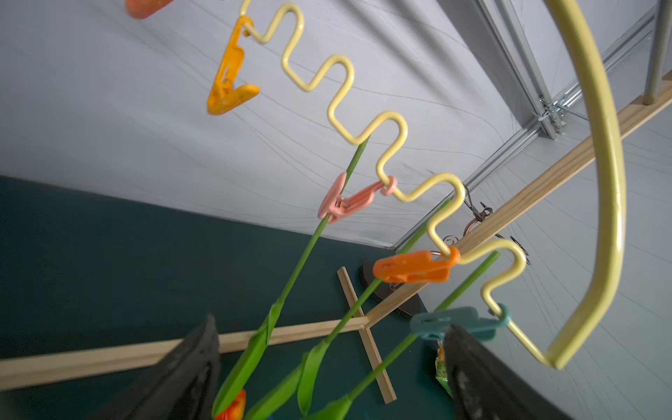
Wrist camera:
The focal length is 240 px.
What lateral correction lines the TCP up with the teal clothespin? 3in right
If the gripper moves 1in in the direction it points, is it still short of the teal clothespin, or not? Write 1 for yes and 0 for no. 1
